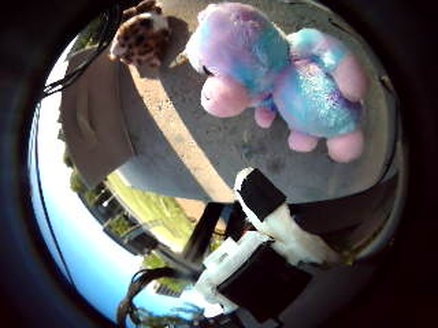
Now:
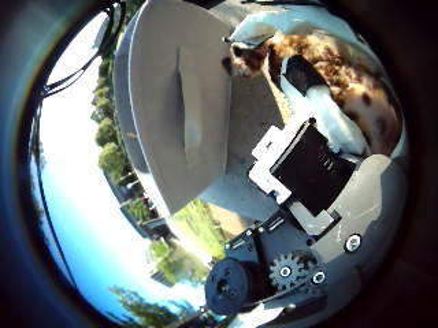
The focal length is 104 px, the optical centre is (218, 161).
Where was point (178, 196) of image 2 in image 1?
[88, 167]
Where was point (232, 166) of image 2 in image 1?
[136, 144]
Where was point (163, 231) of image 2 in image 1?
[151, 244]
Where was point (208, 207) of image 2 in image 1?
[179, 206]
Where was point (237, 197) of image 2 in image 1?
[155, 175]
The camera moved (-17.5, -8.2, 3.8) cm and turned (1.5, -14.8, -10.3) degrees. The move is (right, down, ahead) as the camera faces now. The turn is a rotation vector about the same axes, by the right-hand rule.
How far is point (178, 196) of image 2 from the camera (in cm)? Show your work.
In image 1: (88, 167)
Lens distortion: too large to triangulate
Depth ~ 14.8 cm
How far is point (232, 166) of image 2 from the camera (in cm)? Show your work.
In image 1: (136, 144)
Lens distortion: too large to triangulate
Depth ~ 24.3 cm
